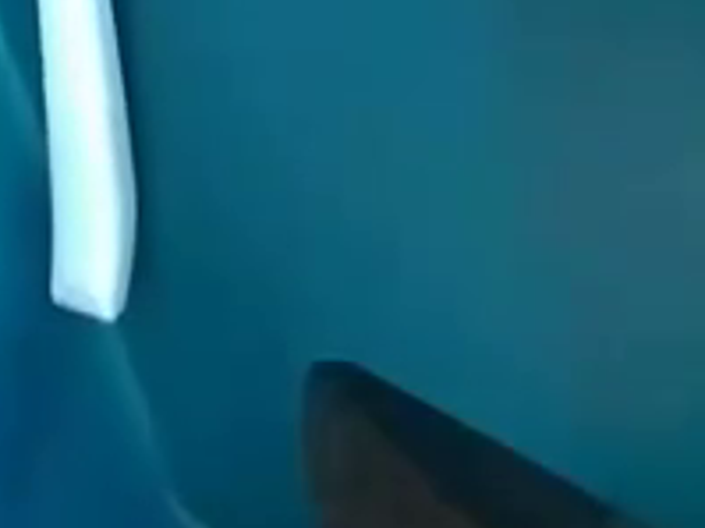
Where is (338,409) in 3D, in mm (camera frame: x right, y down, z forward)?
(-2, 12, 99)

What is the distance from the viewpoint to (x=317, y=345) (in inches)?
8.13

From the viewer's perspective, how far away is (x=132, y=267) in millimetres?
215

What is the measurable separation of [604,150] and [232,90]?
0.187 feet

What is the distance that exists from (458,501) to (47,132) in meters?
0.15

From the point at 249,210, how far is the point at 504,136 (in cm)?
4.6

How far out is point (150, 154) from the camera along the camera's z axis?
20.1 centimetres

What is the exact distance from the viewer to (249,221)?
7.85 inches

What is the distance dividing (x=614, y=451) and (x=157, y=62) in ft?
0.31

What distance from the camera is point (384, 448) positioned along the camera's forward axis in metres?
0.09

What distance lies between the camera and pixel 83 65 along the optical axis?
0.19 metres

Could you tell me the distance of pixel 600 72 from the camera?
16.4 centimetres

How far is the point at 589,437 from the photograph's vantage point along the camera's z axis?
0.19 meters

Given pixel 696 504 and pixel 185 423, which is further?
pixel 185 423

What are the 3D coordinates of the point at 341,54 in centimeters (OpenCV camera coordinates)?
(-0.2, -3.1, 17.7)

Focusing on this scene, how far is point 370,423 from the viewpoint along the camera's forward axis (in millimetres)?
94

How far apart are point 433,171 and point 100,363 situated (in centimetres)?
8.2

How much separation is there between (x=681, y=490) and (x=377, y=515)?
0.11 metres

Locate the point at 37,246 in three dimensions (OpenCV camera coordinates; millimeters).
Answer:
(-59, -3, 212)
